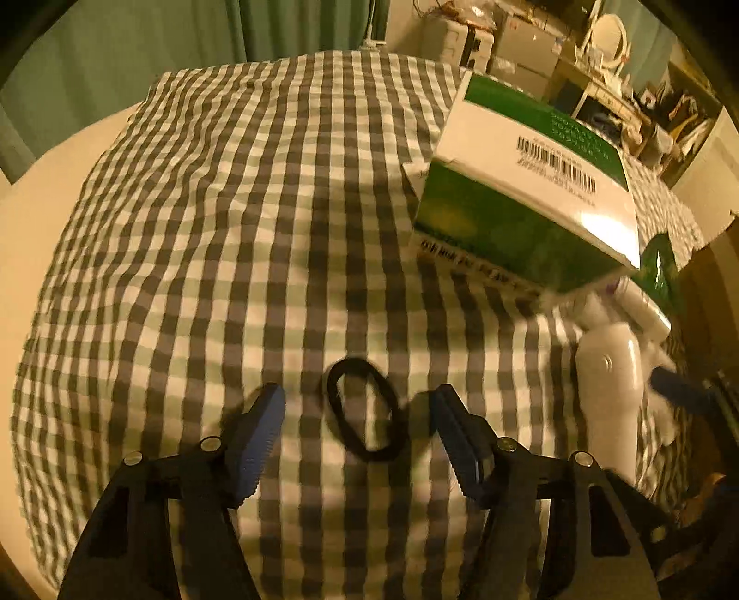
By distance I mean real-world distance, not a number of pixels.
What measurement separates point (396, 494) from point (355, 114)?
0.248m

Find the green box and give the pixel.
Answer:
[531,185]

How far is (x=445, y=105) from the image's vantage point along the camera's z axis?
0.654 feet

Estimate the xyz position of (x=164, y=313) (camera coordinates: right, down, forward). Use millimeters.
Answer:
(-99, -1, 121)

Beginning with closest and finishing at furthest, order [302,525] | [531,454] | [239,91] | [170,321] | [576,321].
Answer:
1. [531,454]
2. [302,525]
3. [170,321]
4. [576,321]
5. [239,91]

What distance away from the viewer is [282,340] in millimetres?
124

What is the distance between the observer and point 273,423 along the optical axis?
0.100 meters

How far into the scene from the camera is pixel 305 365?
4.76 inches

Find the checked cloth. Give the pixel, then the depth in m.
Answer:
[194,222], 0.142 m

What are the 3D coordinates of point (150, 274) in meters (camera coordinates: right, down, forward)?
(-0.117, -0.024, 0.128)

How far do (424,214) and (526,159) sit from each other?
1.98 inches

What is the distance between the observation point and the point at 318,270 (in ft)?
0.455

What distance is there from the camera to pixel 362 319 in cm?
13.2

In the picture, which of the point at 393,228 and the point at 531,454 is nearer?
the point at 531,454

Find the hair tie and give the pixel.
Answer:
(362, 408)

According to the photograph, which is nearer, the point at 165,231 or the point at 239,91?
the point at 165,231

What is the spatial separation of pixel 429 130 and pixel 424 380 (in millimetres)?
185

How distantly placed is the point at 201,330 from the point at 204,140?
0.158m

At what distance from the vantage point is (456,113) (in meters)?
0.084

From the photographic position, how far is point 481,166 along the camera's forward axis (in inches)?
3.11
